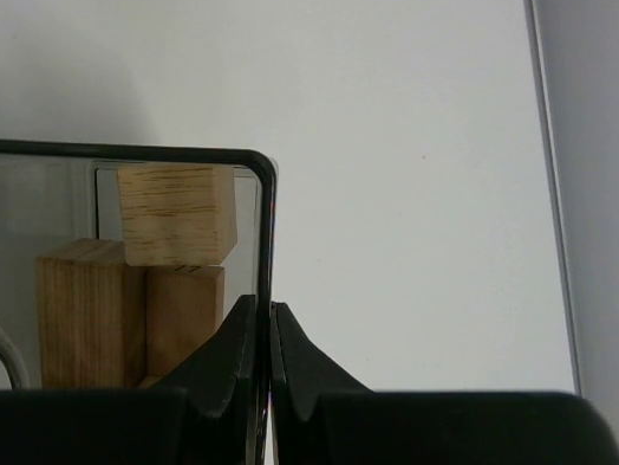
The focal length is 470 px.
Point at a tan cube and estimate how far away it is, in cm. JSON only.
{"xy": [177, 207], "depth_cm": 11.7}
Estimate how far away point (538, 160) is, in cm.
42.9
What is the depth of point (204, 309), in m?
0.137
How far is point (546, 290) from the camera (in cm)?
46.8
